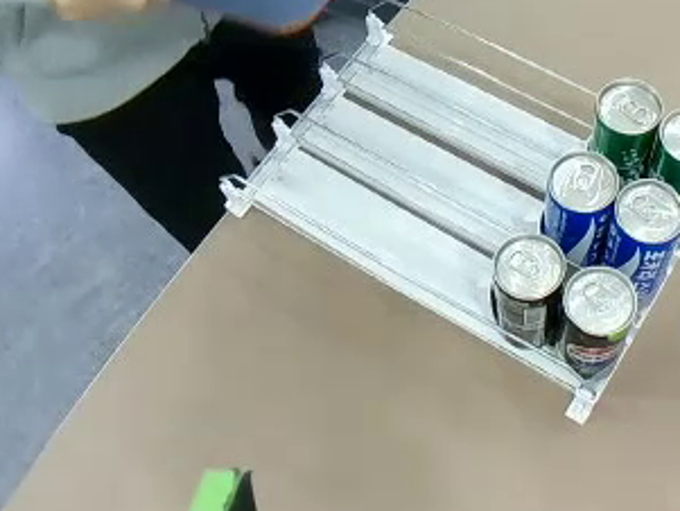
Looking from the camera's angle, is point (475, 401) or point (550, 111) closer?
point (475, 401)

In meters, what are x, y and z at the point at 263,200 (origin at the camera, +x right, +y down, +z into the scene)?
(-0.072, -0.051, 0.757)

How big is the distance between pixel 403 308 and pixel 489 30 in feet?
1.020

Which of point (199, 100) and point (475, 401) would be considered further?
point (199, 100)

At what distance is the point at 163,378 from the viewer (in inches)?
27.95

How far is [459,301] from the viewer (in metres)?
0.681

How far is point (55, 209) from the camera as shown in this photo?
1925mm

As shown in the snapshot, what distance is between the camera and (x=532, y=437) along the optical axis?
0.629 m

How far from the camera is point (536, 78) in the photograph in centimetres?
76.7

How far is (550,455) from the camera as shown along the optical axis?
62.0cm

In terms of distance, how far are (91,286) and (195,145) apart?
877mm

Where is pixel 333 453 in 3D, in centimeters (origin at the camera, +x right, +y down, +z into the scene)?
(-0.8, 16.1, 65.6)

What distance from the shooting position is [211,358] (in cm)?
70.9

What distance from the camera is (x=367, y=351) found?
68.5cm

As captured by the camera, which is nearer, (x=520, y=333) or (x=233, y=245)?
(x=520, y=333)

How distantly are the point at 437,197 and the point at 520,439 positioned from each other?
23.0cm

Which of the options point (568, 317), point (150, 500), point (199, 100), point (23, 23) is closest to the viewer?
point (568, 317)

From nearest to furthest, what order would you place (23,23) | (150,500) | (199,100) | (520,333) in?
(520,333) → (150,500) → (23,23) → (199,100)

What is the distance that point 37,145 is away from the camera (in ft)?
6.621

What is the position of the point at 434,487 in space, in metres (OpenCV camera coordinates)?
(0.072, 0.185, 0.629)

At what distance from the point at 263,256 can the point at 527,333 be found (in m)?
0.257

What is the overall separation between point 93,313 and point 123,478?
116.9cm

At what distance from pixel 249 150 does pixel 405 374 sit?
51.08 inches
